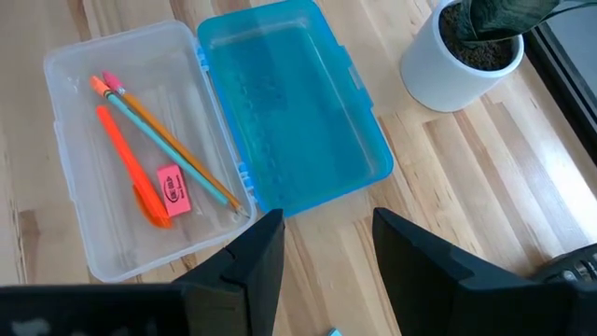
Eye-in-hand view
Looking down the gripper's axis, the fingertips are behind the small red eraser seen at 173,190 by 154 millimeters.
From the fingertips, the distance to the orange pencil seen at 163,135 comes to 237 millimeters.
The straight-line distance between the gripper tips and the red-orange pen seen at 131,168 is 238 millimeters.
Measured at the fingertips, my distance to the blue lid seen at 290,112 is 226 millimeters.
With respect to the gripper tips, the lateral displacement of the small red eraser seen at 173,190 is 131 millimeters left.
